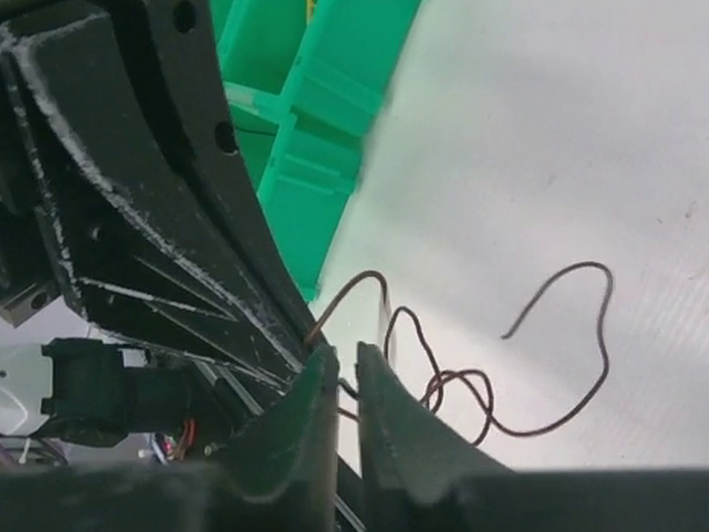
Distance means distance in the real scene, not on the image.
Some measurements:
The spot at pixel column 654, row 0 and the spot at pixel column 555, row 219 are 120 mm apart.
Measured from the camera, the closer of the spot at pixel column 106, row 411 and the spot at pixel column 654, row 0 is the spot at pixel column 654, row 0.
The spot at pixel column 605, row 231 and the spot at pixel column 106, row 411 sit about 410 mm from each other.
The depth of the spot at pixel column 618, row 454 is 282 mm.
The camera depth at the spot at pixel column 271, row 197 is 413 mm.
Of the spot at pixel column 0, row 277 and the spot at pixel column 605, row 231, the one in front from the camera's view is the spot at pixel column 0, row 277.
